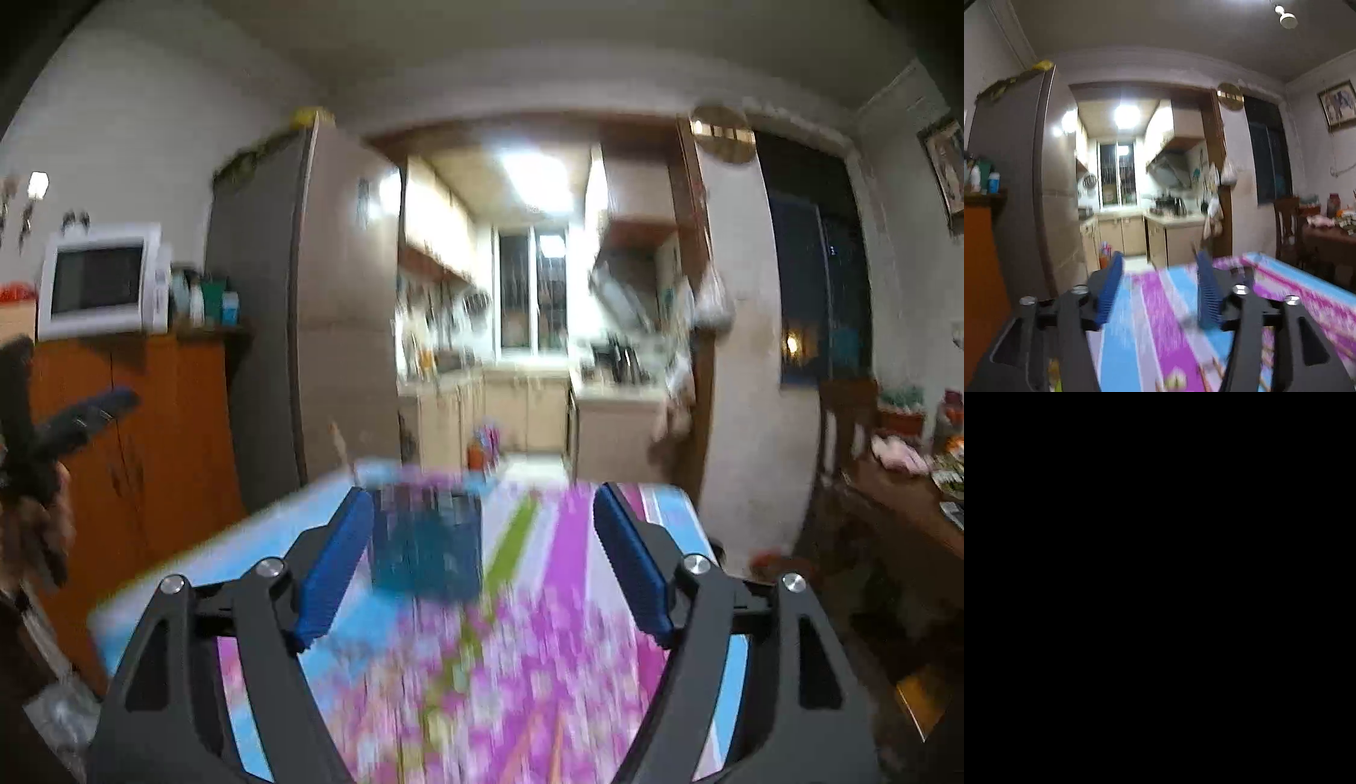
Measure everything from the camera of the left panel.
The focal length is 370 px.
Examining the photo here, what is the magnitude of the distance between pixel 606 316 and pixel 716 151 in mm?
2294

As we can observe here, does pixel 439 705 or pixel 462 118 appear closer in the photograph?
pixel 439 705

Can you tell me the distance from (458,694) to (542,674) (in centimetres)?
8.7

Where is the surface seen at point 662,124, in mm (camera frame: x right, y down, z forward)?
(815, -1261, 1200)

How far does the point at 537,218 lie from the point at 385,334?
8.998 feet

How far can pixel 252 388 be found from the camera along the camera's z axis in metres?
1.043

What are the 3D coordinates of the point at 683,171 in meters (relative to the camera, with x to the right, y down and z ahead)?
(0.908, -1.036, 1.271)

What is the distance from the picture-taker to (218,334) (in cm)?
89.1

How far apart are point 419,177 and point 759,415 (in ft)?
7.873

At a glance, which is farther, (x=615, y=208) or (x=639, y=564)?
(x=615, y=208)

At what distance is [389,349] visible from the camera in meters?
1.451

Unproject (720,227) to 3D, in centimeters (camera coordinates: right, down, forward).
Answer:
(100.7, -73.3, 121.8)

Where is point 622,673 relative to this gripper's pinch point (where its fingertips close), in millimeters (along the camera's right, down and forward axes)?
(139, 240, 151)

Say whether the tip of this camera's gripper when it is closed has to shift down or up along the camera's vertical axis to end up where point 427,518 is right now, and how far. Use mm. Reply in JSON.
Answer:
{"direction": "down", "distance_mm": 89}

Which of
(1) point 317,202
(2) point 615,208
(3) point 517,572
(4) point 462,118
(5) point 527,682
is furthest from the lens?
(2) point 615,208

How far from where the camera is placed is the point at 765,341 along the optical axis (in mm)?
1247

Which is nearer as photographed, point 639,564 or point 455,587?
point 639,564

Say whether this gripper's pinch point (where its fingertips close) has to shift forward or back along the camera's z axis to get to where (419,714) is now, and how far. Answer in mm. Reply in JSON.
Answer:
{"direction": "forward", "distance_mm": 111}

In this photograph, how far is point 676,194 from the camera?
55.62 inches

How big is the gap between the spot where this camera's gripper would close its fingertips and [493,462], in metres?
3.040

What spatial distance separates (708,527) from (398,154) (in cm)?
243.5

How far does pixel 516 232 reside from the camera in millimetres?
3585

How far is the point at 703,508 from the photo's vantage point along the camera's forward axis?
4.594 feet

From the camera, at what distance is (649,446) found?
1701mm

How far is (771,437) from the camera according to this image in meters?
1.293

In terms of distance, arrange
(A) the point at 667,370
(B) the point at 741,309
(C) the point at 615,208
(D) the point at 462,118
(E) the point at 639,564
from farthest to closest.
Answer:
(A) the point at 667,370 → (C) the point at 615,208 → (D) the point at 462,118 → (B) the point at 741,309 → (E) the point at 639,564

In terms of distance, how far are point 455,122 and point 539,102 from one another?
1.339 feet
